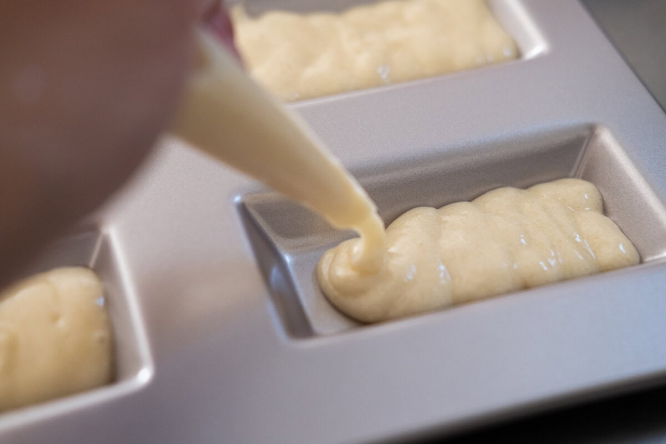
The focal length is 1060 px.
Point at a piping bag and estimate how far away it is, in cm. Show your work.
Location: (273, 146)
Endpoints: (191, 72), (383, 246)
Span in the image = √((383 − 191)² + (246 − 72)²) = 259 px
Real span ≈ 6.5 cm
Distance from the camera = focal length × real span / span in the image = 1060 × 6.5 / 259 = 26.6 cm
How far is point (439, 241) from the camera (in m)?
0.334
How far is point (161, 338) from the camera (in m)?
0.300
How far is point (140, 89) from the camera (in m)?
0.210
